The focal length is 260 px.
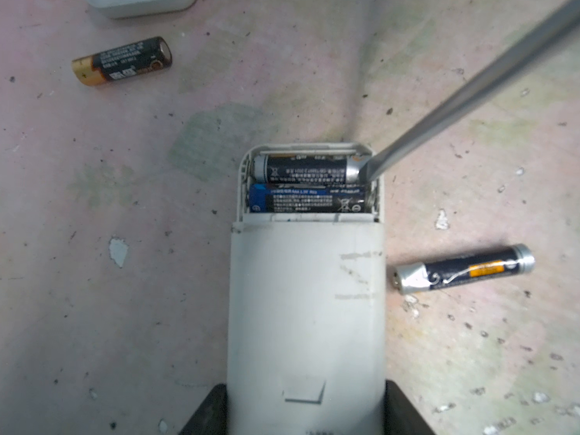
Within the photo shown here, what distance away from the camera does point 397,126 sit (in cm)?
10.4

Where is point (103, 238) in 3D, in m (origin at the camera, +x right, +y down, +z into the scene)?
(-0.086, 0.010, 0.125)

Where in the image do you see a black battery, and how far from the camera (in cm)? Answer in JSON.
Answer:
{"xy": [305, 168], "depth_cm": 9.5}

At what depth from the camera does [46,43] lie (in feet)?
0.486

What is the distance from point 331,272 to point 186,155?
3.26 inches

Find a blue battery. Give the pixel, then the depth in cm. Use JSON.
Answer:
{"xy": [305, 199], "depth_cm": 9.4}

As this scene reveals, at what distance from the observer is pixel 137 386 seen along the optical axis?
111 mm

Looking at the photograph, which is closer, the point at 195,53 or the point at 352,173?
the point at 352,173

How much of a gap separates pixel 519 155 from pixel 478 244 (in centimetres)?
3.4

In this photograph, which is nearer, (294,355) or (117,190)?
(294,355)

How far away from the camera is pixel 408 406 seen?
0.073m

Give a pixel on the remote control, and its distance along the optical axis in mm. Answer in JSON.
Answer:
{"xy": [305, 311], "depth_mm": 82}

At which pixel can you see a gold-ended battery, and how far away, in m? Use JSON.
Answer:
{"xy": [121, 61], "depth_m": 0.126}

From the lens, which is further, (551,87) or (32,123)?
(32,123)

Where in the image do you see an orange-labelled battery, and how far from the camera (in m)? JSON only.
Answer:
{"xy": [464, 269], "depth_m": 0.084}

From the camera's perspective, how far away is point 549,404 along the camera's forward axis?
3.13 inches

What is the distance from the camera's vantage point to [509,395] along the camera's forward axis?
0.271 feet

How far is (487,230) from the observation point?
0.092 m

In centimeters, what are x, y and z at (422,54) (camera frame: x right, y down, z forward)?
(5.3, -5.9, 10.7)

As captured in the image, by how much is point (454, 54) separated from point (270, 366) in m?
0.127

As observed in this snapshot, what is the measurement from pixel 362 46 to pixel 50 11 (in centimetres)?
15.9

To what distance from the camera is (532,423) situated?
8.0 cm
